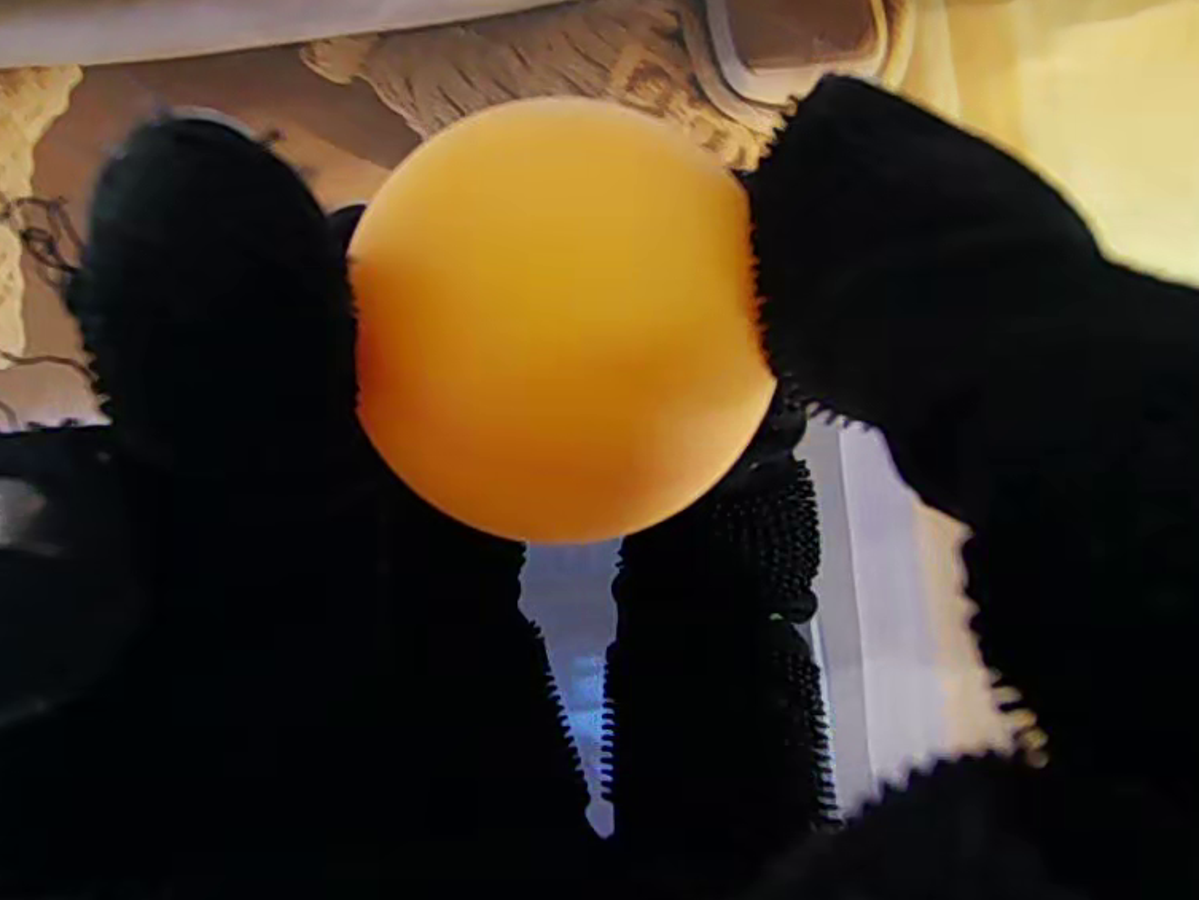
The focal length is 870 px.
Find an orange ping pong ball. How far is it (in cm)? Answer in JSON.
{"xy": [559, 317], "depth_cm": 8.6}
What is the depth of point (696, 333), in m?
0.087
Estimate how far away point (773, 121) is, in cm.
49.8
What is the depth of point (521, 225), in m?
0.088
